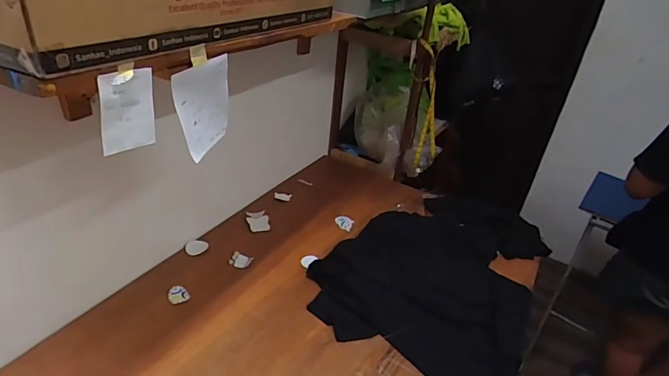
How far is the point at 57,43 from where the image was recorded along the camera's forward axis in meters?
0.461

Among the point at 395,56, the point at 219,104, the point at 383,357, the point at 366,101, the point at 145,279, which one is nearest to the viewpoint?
the point at 219,104

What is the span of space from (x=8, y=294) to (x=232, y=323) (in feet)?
1.501

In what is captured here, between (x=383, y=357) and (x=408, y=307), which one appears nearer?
(x=383, y=357)

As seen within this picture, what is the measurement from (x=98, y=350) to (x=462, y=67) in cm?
177.1

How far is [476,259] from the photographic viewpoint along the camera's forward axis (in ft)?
4.415

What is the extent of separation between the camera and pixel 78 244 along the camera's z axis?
3.209 ft

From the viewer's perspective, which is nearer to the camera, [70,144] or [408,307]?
[70,144]

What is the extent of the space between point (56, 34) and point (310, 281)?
0.849m

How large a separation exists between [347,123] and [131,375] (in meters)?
1.259

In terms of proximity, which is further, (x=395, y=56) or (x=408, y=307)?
(x=395, y=56)

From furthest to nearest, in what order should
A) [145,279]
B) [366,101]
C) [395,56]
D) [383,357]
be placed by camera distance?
[395,56] → [366,101] → [145,279] → [383,357]

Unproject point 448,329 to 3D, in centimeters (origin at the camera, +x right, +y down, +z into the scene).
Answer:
(29.6, 36.5, 112.2)

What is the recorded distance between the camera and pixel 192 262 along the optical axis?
3.924ft

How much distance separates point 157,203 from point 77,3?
28.23 inches

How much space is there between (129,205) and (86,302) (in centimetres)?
24.1

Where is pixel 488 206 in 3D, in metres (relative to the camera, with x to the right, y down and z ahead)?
(0.530, 0.065, 1.496)

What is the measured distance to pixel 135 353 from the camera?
938mm

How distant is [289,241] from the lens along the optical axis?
1.333 m

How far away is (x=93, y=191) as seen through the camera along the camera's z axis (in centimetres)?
97.5

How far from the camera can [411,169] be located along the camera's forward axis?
5.575 ft

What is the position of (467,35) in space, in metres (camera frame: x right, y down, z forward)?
(0.568, -0.653, 1.855)

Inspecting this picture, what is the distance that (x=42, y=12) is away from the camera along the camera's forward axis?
1.443 feet
